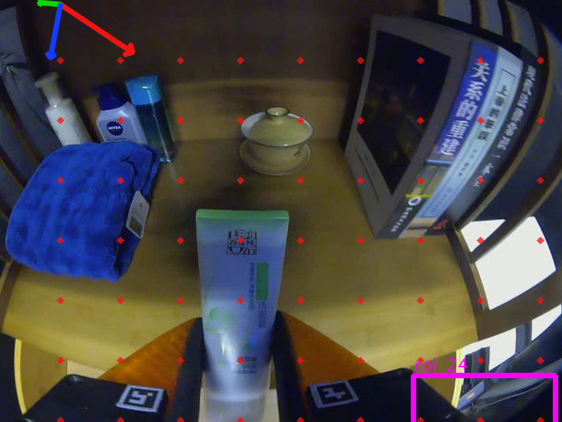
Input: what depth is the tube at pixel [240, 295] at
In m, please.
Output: 0.118 m
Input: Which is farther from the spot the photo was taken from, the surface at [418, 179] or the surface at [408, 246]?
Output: the surface at [408, 246]
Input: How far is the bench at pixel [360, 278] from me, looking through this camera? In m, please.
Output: 0.260 m
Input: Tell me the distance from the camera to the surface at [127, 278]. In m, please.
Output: 0.234 m
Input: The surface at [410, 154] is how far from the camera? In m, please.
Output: 0.225 m
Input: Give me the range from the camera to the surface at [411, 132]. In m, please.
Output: 0.218 m
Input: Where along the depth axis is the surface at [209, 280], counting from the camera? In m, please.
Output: 0.117 m
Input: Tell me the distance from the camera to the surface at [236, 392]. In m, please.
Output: 0.112 m
